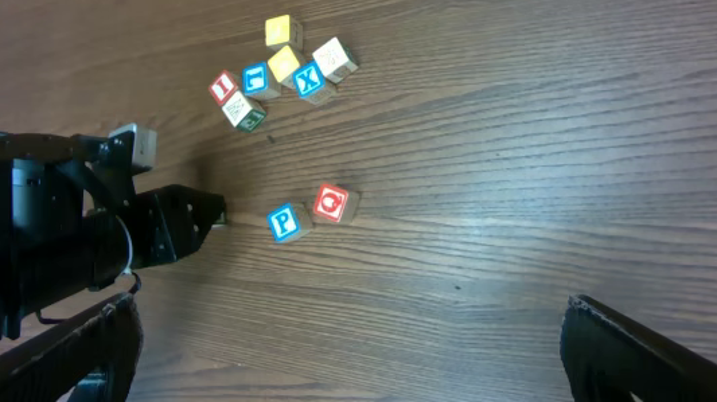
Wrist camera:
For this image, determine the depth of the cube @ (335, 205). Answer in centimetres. 40.8 cm
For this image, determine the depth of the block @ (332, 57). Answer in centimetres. 43.1 cm
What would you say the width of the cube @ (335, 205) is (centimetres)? 3.8 cm
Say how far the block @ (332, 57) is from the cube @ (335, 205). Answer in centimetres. 14.5 cm
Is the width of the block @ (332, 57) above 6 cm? no
